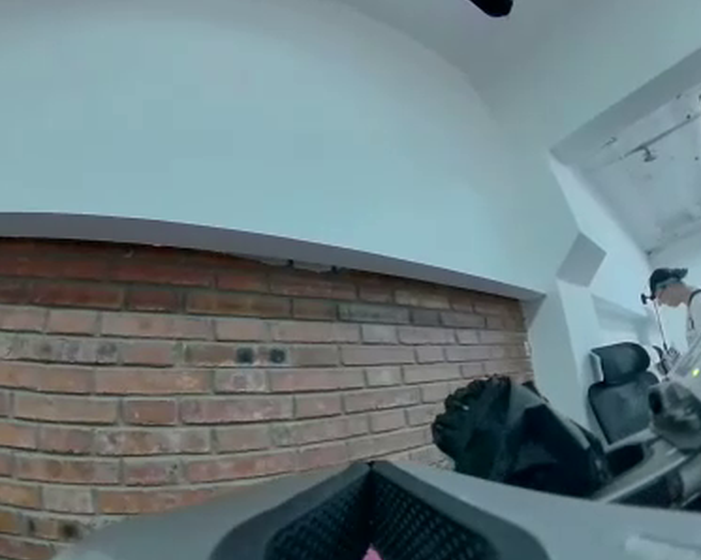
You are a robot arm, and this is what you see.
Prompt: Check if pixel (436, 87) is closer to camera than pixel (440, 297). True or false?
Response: false

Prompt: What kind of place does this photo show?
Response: It shows an indoor room with pale painted walls and a section of exposed brick.

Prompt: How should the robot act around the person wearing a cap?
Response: Move slowly and keep clear of them

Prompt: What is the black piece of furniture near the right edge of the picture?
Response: An office chair with a headrest

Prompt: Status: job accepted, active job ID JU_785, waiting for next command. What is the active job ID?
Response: JU_785

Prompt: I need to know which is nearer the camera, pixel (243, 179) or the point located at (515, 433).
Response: the point located at (515, 433)

